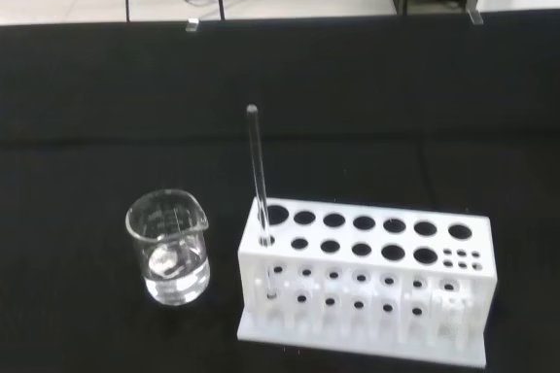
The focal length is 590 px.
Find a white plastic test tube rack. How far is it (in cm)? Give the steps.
Pixel: (376, 281)
Edges: (240, 265), (493, 293)
Span in pixels = √((493 - 240)² + (293 - 265)²) = 255 px
True span ≈ 22.5 cm
Distance = focal length · true span / span in pixels = 590 · 22.5 / 255 = 52.1 cm
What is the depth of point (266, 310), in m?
0.564
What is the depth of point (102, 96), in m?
0.878
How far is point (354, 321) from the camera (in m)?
0.563
